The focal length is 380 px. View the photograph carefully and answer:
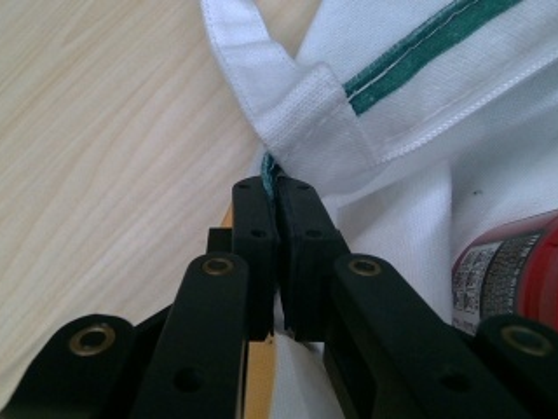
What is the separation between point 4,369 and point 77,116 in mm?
131

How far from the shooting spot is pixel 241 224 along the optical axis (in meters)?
0.090

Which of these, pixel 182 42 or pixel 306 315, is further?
pixel 182 42

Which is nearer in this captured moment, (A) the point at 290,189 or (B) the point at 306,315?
(B) the point at 306,315

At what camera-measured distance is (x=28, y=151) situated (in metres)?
0.190

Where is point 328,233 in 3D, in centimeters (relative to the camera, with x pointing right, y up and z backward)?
(1.1, -0.5, -8.6)

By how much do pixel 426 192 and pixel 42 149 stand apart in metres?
0.185

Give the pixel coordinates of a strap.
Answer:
(251, 60)

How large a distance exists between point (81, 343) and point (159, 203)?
0.408 feet

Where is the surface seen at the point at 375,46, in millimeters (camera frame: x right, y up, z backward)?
(43, 73, -173)

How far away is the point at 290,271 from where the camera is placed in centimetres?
8.3

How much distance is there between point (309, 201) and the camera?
10.1 centimetres

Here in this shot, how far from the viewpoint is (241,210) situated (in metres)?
0.098

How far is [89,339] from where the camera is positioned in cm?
5.8

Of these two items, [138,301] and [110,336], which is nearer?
[110,336]

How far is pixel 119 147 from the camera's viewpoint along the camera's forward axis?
18.3 centimetres

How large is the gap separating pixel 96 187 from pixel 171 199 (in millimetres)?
41

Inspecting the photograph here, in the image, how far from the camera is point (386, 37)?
6.81 inches
